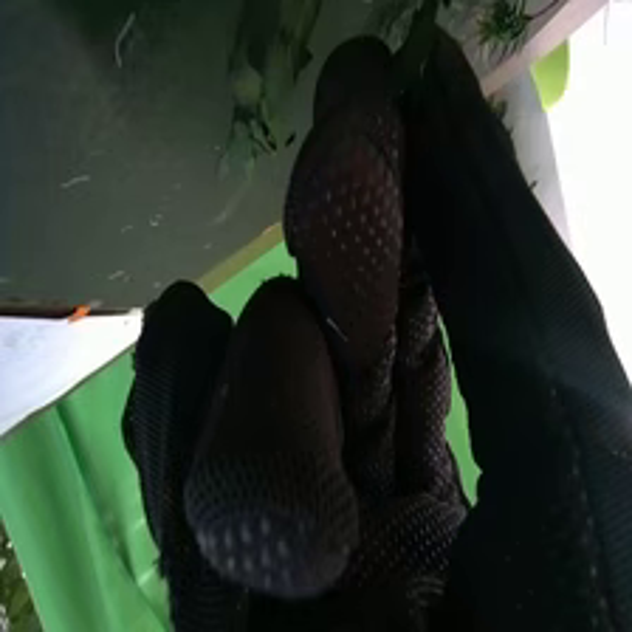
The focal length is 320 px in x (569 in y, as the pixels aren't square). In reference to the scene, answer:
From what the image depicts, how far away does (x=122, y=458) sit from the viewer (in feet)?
3.979

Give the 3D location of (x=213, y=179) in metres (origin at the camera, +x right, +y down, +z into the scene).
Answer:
(-0.052, -0.037, 0.155)

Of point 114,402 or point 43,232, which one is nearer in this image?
point 43,232

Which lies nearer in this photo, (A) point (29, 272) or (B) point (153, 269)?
(A) point (29, 272)

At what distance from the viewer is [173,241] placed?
7.50 inches

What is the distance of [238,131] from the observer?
0.133 meters

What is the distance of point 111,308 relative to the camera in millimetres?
218

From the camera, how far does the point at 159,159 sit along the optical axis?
0.381 feet

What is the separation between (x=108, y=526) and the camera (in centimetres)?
120.8

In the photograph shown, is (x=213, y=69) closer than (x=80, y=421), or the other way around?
(x=213, y=69)

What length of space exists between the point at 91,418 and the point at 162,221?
1.316 m

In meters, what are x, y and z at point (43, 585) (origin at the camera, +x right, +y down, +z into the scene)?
(-0.979, 0.544, 1.126)

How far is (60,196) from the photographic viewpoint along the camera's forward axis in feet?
0.328

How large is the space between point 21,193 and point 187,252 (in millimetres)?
132

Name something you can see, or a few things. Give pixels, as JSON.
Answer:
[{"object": "thin green stem", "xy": [418, 40]}]

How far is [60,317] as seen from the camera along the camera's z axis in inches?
6.81

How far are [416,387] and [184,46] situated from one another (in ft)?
0.278

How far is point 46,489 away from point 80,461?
11.3cm
